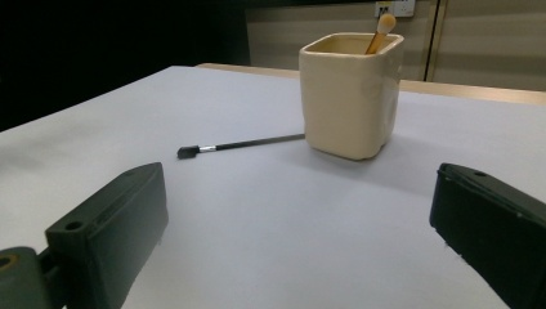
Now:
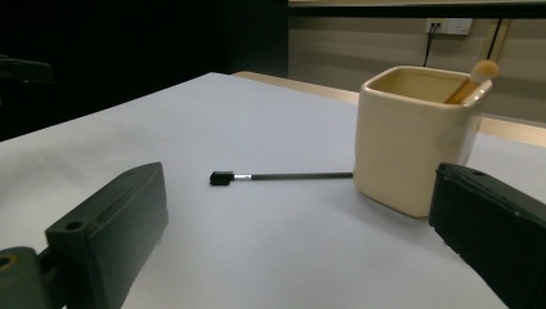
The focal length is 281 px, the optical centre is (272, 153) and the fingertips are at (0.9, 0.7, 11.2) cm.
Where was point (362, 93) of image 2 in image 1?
[301, 56]
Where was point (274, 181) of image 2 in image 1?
[237, 149]
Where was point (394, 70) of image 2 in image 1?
[329, 37]
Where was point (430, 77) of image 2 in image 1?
[359, 41]
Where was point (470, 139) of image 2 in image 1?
[391, 86]
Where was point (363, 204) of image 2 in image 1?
[316, 157]
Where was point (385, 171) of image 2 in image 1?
[328, 123]
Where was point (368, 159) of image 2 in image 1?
[314, 115]
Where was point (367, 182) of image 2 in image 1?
[316, 136]
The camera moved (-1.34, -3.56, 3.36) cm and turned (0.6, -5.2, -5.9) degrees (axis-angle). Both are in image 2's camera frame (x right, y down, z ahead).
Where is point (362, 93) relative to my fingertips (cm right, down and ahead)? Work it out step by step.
In image 1: (301, 56)
Lens distortion: small
Without the rotation = (301, 56) rotated by (-0.6, 5.2, 5.9) degrees = (337, 63)
Disparity in y = 63 − 93 = -30 px
Pixels from centre = 63 − 153 = -90 px
Depth = (focal length × move down − pixels from centre × move ahead) / disparity = (281 × (-3.56) − (-90) × 3.36) / (-30) = (-1000.36 − (-302.4)) / (-30) = -697.96 / (-30) = 23.3 cm
Right of the camera = (x − centre x) × depth / focal length = (362 − 272) × 23.3 / 281 = 7.5 cm
Down from the camera = (y − centre y) × depth / focal length = (93 − 153) × 23.3 / 281 = -5.0 cm
Offset = (right, down, depth) − fingertips = (7.5, -5.0, 23.3) − (0.9, 0.7, 11.2) = (6.6, -5.7, 12.1) cm
Would closing now pinch that exact spot? no
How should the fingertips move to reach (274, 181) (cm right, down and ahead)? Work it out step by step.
In image 1: (237, 149)
Lens distortion: small
Without the rotation = (237, 149) rotated by (-0.6, 5.2, 5.9) degrees = (263, 150)
Disparity in y = 150 − 181 = -31 px
Pixels from centre = 150 − 153 = -3 px
Depth = (focal length × move down − pixels from centre × move ahead) / disparity = (281 × (-3.56) − (-3) × 3.36) / (-31) = (-1000.36 − (-10.08)) / (-31) = -990.28 / (-31) = 31.9 cm
Right of the camera = (x − centre x) × depth / focal length = (274 − 272) × 31.9 / 281 = 0.2 cm
Down from the camera = (y − centre y) × depth / focal length = (181 − 153) × 31.9 / 281 = 3.2 cm
Offset = (right, down, depth) − fingertips = (0.2, 3.2, 31.9) − (0.9, 0.7, 11.2) = (-0.7, 2.5, 20.7) cm
Would closing now pinch that exact spot? no
